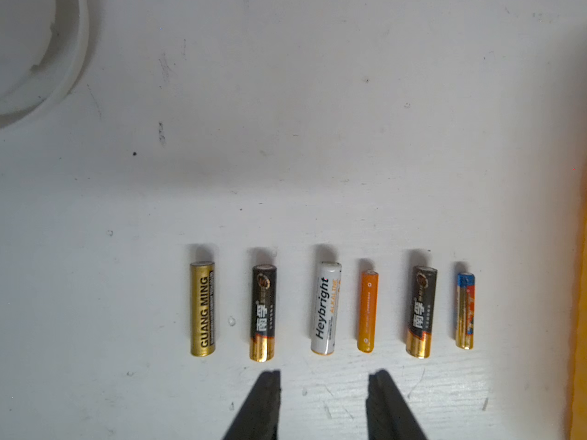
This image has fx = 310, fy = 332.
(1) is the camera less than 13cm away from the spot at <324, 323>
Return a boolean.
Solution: False
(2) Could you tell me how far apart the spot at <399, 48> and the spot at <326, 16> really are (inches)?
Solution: Around 2in
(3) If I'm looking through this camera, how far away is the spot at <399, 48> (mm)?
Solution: Around 180mm
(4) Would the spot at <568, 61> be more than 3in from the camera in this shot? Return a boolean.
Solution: True
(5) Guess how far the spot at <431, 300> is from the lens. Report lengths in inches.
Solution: Around 7in
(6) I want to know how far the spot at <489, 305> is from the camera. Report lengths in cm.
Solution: Around 19cm
